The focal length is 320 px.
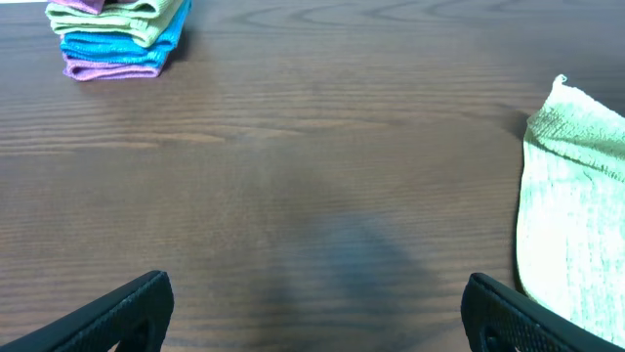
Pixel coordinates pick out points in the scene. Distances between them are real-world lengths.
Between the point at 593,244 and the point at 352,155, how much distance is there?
0.193m

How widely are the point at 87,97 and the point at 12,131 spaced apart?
0.072 meters

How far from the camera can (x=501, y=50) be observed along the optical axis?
1.336ft

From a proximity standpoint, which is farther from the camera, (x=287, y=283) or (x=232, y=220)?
(x=232, y=220)

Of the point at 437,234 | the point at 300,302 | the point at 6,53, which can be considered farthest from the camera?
the point at 6,53

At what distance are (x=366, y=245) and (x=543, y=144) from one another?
0.650ft

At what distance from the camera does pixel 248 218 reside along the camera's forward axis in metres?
0.244

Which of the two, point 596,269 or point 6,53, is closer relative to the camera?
point 596,269

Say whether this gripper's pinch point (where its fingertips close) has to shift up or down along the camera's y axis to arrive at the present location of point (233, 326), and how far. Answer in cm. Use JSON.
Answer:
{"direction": "down", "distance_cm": 5.9}

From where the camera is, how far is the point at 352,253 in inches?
8.92

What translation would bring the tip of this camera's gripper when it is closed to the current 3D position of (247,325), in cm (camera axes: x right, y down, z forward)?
(-4.1, 5.8, 10.0)

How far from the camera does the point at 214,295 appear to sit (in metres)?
0.207

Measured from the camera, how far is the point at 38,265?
21.8 centimetres

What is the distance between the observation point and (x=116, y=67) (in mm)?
350

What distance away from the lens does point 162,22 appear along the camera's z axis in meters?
0.345

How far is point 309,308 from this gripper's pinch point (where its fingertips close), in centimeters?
11.8

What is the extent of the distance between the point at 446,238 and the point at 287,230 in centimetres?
11.8

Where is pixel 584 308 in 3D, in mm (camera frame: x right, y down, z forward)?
(174, 85, 203)

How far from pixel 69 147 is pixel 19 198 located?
0.196 ft

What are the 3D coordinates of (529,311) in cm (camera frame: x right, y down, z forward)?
(4.7, 3.0, 6.9)

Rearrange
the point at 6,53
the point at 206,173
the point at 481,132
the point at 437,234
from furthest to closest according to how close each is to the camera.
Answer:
1. the point at 6,53
2. the point at 481,132
3. the point at 206,173
4. the point at 437,234

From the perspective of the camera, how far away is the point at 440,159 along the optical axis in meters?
0.284

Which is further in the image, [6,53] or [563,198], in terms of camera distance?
[6,53]

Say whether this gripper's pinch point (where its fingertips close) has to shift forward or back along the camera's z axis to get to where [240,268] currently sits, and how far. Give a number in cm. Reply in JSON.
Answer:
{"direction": "forward", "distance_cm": 12.3}

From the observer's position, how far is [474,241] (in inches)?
9.18

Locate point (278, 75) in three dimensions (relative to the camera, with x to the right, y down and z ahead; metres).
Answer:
(-0.042, -0.116, 0.366)

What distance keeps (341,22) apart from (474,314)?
0.448 metres
